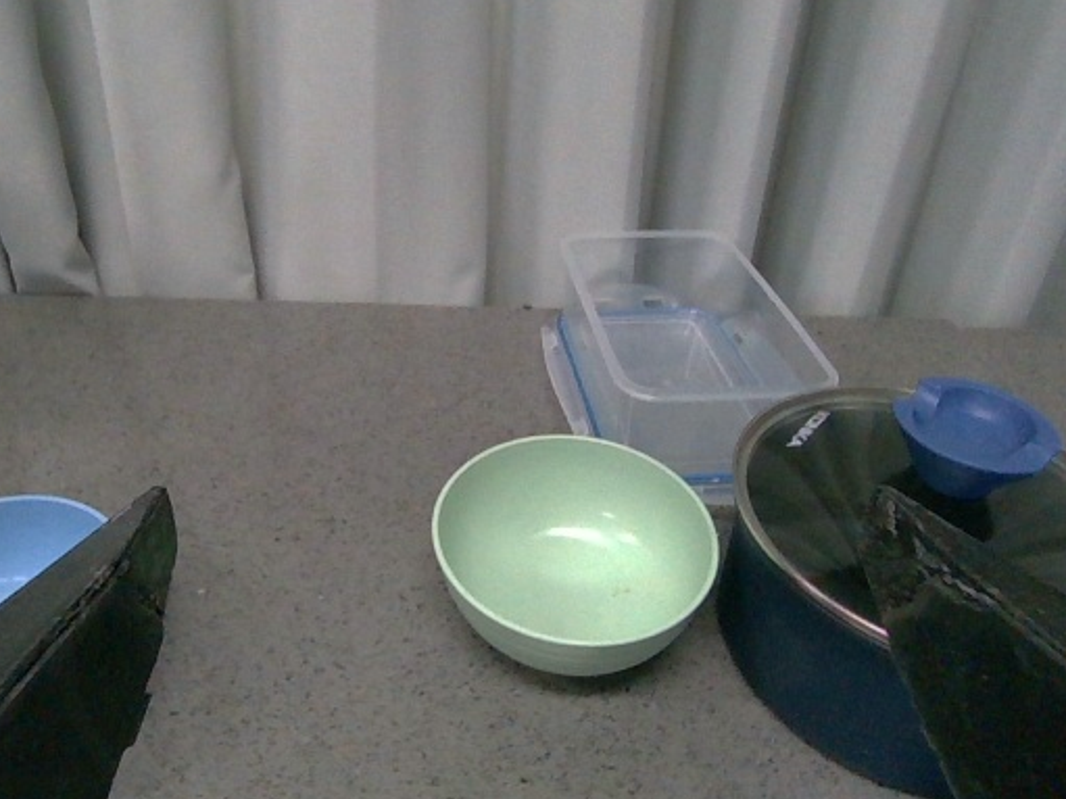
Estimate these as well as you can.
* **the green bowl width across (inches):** 5.1
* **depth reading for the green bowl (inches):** 17.4
